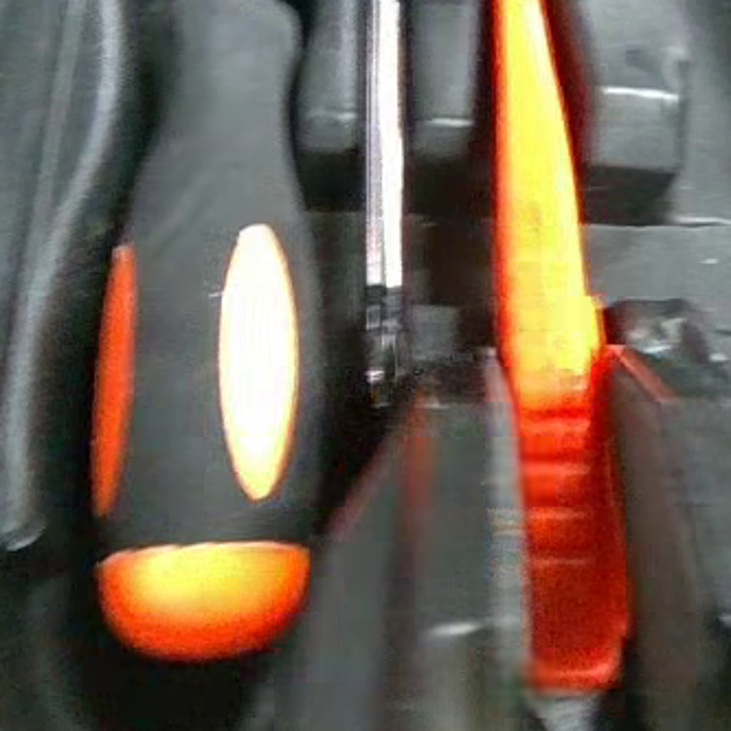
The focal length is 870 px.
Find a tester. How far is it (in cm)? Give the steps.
Position in the image: (530, 178)
Opposite edges: (494, 290), (586, 281)
Span in the image = sqrt((586 - 494)^2 + (290 - 281)^2) = 92 px
Actual span ≈ 1.2 cm
Distance from the camera = focal length * actual span / span in the image = 870 * 1.2 / 92 = 11.3 cm
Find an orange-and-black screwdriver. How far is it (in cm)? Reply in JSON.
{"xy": [211, 400], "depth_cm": 8.8}
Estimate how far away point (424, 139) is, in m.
0.120
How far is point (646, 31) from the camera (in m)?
0.126
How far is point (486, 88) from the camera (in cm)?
12.6
